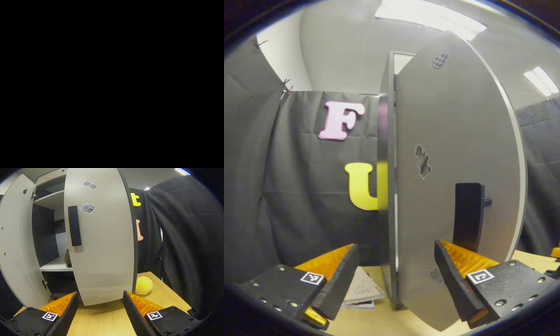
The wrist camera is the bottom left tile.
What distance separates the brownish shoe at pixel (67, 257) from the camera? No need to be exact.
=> 39 centimetres
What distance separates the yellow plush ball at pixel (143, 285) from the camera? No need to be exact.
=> 58 centimetres
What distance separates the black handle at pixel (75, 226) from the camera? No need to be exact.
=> 25 centimetres
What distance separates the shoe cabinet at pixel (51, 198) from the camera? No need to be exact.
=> 32 centimetres
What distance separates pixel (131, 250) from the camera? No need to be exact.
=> 35 centimetres
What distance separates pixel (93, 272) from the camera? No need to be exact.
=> 31 centimetres
